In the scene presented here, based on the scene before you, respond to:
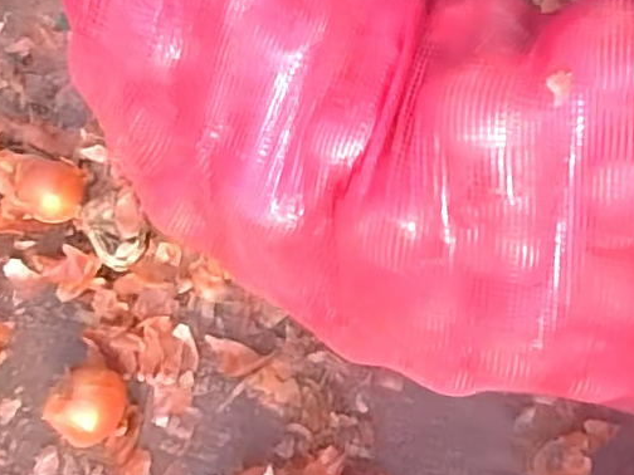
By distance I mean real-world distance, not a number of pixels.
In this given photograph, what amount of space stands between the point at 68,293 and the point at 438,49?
0.612 m

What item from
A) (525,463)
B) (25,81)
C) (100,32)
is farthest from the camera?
(25,81)

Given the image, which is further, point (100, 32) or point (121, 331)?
point (121, 331)

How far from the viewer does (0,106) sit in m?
1.049

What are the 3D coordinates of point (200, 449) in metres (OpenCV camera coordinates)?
(-0.128, 0.234, 0.875)

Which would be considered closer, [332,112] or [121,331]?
[332,112]

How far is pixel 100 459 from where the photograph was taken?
884 millimetres

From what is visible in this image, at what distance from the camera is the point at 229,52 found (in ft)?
1.636

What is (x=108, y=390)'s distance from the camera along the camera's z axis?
2.814ft

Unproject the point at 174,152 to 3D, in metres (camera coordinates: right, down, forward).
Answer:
(-0.105, -0.065, 0.544)

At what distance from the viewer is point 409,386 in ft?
2.868

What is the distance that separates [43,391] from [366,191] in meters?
0.599

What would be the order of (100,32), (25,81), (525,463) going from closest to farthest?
(100,32), (525,463), (25,81)

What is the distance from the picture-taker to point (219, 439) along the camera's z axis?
0.878 metres

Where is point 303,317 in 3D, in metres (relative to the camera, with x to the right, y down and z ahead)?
(-0.009, 0.065, 0.640)

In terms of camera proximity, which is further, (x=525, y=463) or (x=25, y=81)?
(x=25, y=81)

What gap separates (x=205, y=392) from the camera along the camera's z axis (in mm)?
892

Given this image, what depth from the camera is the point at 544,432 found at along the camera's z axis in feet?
2.786

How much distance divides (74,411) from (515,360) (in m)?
0.503

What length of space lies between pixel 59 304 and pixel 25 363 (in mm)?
77

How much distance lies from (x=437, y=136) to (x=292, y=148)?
0.110m

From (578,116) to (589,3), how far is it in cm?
8.8

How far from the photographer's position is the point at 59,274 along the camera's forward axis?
94.7 cm
